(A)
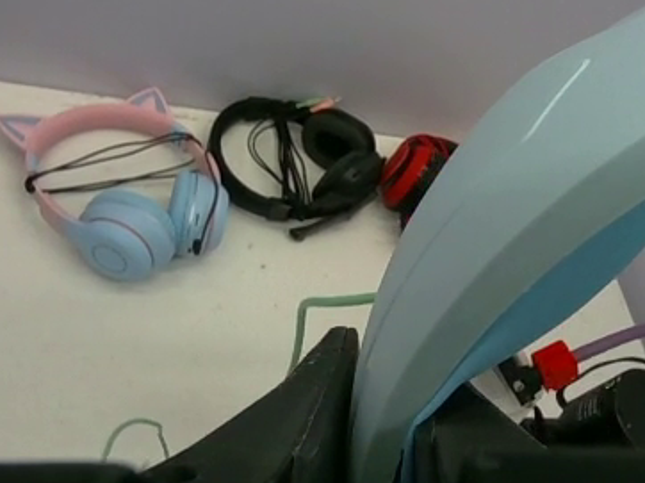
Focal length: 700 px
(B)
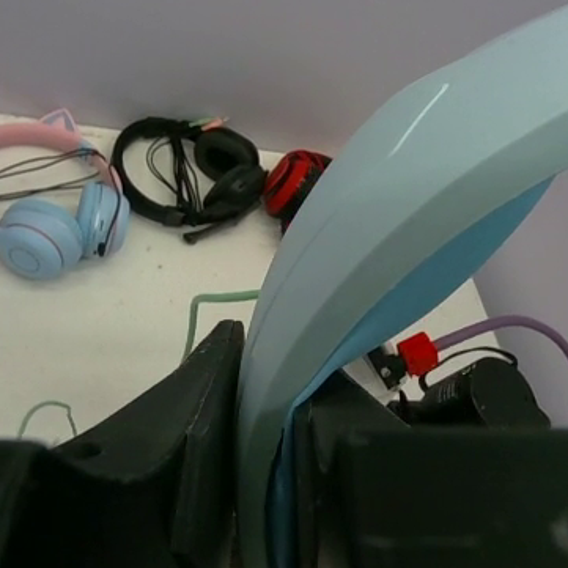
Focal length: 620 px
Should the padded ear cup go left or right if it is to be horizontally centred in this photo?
Right

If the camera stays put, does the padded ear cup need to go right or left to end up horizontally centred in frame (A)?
Right

